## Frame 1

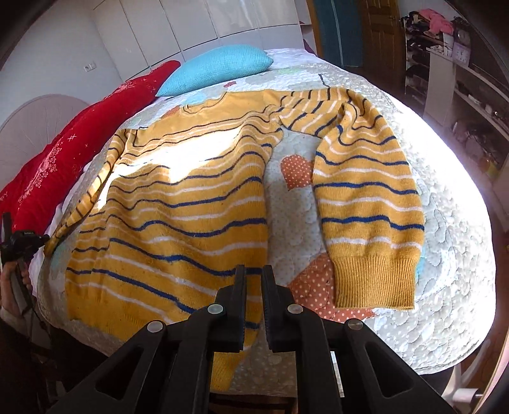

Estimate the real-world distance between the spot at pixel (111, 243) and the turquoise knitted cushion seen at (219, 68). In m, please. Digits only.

0.622

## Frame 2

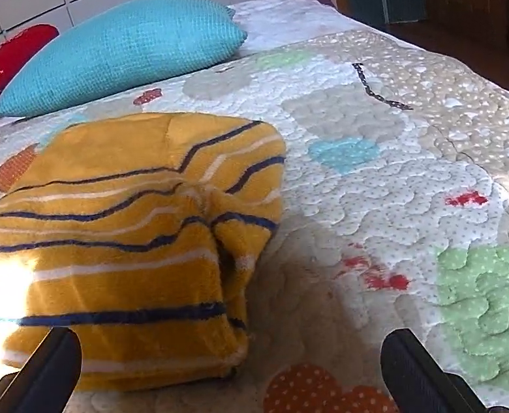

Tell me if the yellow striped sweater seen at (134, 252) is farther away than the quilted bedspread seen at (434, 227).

No.

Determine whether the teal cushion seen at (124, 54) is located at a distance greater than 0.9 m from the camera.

No.

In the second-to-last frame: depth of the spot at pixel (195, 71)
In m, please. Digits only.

0.512

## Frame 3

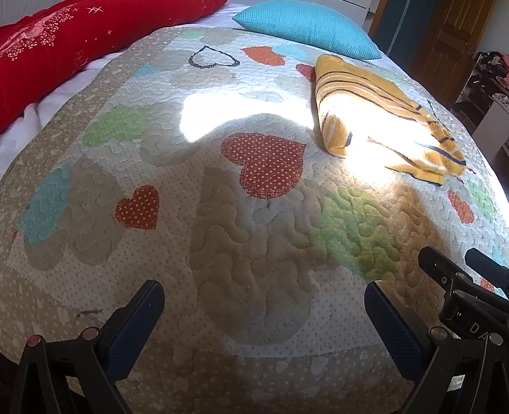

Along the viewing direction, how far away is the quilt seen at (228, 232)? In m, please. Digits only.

0.176

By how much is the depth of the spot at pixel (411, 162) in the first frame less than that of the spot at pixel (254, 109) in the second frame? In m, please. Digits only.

0.221

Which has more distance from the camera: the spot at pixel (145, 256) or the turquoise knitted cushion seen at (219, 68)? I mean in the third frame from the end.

turquoise knitted cushion seen at (219, 68)

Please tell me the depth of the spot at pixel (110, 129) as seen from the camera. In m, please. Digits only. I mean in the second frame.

0.325

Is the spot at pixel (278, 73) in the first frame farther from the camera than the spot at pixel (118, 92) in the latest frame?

Yes.

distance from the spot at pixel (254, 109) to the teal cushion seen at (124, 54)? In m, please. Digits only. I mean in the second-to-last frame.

0.271

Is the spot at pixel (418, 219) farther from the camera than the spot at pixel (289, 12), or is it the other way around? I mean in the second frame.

spot at pixel (289, 12)

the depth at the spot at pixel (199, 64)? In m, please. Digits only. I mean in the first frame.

0.505

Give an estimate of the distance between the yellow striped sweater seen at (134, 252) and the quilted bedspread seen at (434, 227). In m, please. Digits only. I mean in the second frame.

0.161

